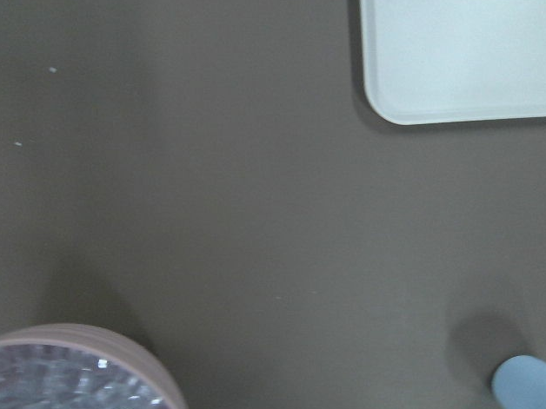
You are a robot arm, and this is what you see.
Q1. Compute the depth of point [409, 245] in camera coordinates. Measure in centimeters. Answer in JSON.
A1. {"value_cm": 36.0}

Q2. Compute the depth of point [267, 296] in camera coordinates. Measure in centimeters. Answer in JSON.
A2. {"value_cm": 35.1}

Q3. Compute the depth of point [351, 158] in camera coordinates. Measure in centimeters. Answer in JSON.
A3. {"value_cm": 34.3}

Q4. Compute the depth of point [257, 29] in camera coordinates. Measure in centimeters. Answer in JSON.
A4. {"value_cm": 32.0}

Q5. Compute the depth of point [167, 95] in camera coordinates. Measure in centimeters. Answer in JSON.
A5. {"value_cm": 31.8}

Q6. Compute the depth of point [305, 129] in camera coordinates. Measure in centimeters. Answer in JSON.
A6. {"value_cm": 33.5}

